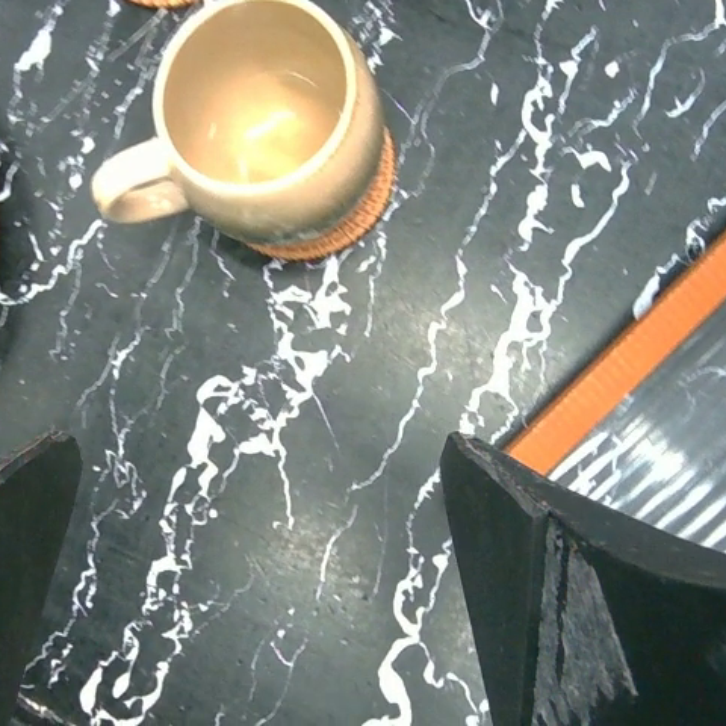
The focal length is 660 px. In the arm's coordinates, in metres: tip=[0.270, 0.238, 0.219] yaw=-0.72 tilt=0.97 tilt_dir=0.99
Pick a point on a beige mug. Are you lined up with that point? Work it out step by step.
Beige mug: pixel (259, 158)
Spot straight below the gripper: (346, 433)
Offset right in the image ~ -0.038 m
Offset up in the image ~ 0.137 m
Image right, in the arm's axes = (cos(yaw), sin(yaw)) = (cos(-0.72), sin(-0.72)) = (0.752, -0.659)
Image up, in the arm's axes = (-sin(yaw), cos(yaw)) = (0.659, 0.752)
Move = offset right * image right + offset up * image up = -0.038 * (0.752, -0.659) + 0.137 * (0.659, 0.752) = (0.062, 0.128) m
Target = tip + move = (0.270, 0.238) + (0.062, 0.128) = (0.332, 0.366) m
Distance to move = sqrt(0.062**2 + 0.128**2) = 0.142 m
Lined up (within 0.02 m)? 0.142 >= 0.02, so no
